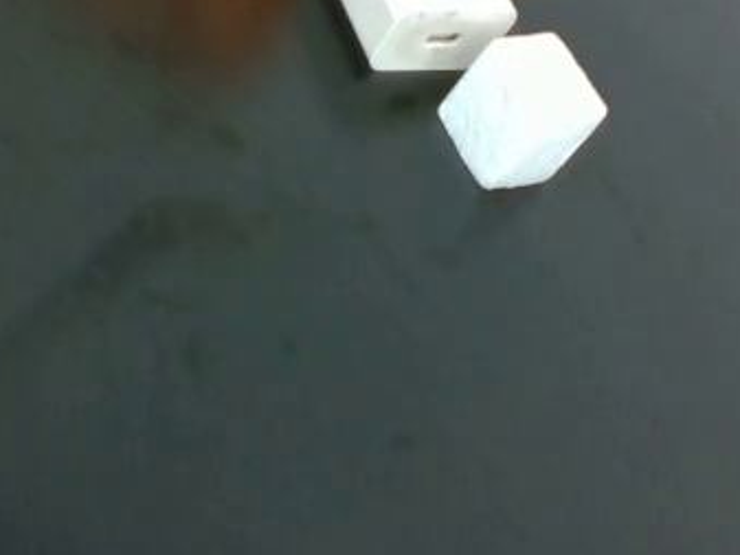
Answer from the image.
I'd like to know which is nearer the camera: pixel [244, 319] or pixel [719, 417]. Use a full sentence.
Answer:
Comparing how far pixel [244, 319] and pixel [719, 417] are from the camera, the nearer is pixel [244, 319].
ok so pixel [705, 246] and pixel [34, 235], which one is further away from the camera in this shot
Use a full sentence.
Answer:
Looking at pixel [705, 246] and pixel [34, 235], the one further back is pixel [705, 246].
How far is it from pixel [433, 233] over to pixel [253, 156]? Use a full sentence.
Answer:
The real-world distance between pixel [433, 233] and pixel [253, 156] is approximately 0.060 metres.
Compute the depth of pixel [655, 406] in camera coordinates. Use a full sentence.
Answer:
Looking through the camera, pixel [655, 406] is about 0.404 metres away.
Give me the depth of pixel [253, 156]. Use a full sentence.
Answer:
From where the picture was taken, pixel [253, 156] is about 0.389 metres away.
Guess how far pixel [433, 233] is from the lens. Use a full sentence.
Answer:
The z-distance from the camera to pixel [433, 233] is 0.404 metres.
